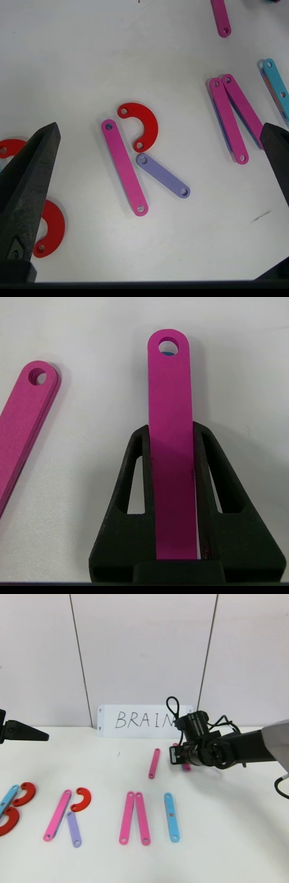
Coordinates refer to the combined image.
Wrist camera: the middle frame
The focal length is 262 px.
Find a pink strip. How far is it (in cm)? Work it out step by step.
Location: (170, 417)
Endpoints: (150, 445), (193, 443)
Size in pixels = sqrt((193 - 150)^2 + (445 - 443)^2) = 43 px
Actual size: about 1.9 cm
Distance = focal length * actual size / size in pixels = 262 * 1.9 / 43 = 11.6 cm
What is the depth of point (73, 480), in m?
0.127
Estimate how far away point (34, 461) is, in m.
0.129
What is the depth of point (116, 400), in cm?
13.2
